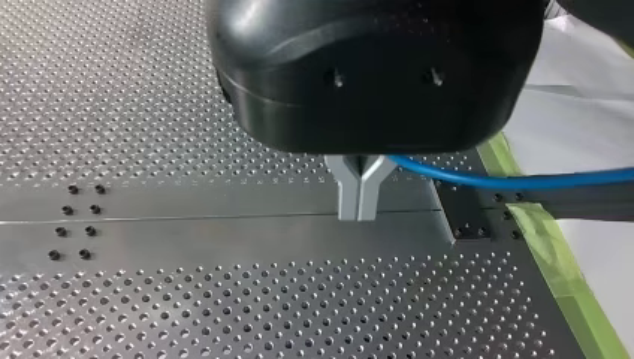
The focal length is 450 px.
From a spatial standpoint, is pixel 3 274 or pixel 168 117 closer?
pixel 3 274

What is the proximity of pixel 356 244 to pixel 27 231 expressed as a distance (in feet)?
1.193

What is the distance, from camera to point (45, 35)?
2.375 feet

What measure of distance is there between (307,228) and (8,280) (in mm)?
313

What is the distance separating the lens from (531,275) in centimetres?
53.2

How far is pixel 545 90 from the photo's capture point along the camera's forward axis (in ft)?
2.597

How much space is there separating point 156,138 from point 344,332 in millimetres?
356

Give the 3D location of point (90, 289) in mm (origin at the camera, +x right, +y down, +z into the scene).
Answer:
(-234, 97, 461)

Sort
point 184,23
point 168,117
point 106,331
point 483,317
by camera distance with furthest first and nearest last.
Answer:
point 184,23
point 168,117
point 483,317
point 106,331

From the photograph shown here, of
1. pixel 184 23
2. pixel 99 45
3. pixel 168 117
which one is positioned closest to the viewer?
pixel 168 117

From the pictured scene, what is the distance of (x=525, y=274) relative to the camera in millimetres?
532

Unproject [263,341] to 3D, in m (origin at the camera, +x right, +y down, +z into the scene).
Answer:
(-0.057, 0.145, 0.446)

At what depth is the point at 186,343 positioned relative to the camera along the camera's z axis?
1.433 ft

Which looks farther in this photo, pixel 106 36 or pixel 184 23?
pixel 184 23

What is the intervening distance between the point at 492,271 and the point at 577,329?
4.08 inches

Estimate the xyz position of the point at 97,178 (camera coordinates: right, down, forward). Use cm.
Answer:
(-27.1, -1.8, 55.2)

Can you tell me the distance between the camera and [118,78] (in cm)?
67.5

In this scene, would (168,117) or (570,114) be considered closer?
(168,117)

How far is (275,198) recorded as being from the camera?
564mm

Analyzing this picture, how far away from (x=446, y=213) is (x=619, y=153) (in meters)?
0.341

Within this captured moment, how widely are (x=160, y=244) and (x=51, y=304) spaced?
0.381 ft

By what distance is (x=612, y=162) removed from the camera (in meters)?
0.687

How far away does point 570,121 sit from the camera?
0.739m
